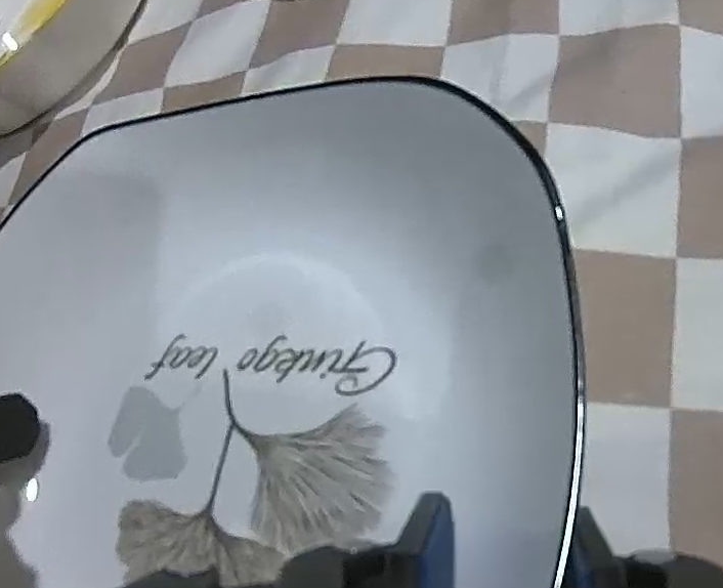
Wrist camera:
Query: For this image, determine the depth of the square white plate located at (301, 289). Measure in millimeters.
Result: approx. 198 millimeters
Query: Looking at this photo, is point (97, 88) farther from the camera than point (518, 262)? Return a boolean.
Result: true
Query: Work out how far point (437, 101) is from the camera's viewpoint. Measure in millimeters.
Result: approx. 168 millimeters
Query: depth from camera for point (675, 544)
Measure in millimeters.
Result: approx. 152 millimeters
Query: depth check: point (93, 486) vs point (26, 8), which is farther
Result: point (26, 8)
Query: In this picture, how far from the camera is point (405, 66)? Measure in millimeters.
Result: approx. 245 millimeters
